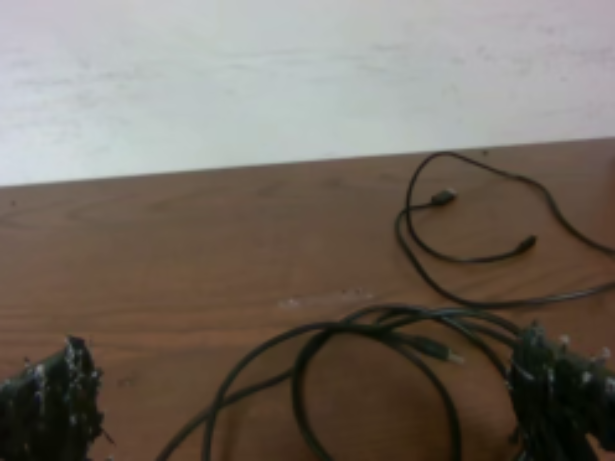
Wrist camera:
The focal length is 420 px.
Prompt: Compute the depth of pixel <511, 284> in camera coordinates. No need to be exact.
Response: 37 centimeters

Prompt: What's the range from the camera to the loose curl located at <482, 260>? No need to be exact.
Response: 40 centimeters

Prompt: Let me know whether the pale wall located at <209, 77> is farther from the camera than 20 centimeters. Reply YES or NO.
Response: YES

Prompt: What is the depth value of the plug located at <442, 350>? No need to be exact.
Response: 30 centimeters

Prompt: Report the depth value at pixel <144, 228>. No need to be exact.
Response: 47 centimeters

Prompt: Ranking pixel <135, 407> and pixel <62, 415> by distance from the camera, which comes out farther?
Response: Pixel <135, 407>

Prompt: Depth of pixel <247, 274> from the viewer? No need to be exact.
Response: 40 centimeters

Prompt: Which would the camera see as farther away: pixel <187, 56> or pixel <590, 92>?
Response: Pixel <590, 92>

